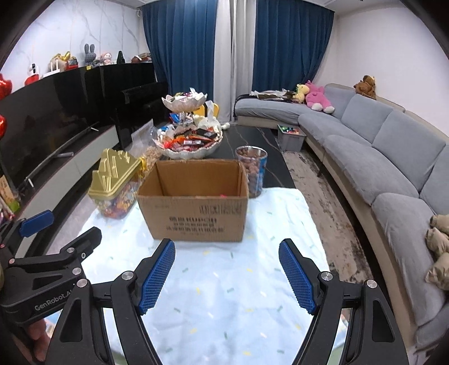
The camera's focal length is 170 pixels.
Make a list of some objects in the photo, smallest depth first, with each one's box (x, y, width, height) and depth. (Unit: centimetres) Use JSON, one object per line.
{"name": "brown cardboard box", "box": [137, 159, 112, 83], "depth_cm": 32.4}
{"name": "gold lidded candy container", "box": [88, 149, 55, 70], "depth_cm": 42.0}
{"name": "clear plastic jar", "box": [94, 172, 48, 47], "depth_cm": 44.6}
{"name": "gold lidded candy container", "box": [235, 146, 32, 52], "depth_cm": 46.7}
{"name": "gray plastic storage bin", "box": [278, 124, 28, 28], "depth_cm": 168.3}
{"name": "pink plush toy", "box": [306, 80, 29, 34], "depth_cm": 184.9}
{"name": "yellow plush toy", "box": [292, 84, 18, 19], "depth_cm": 203.8}

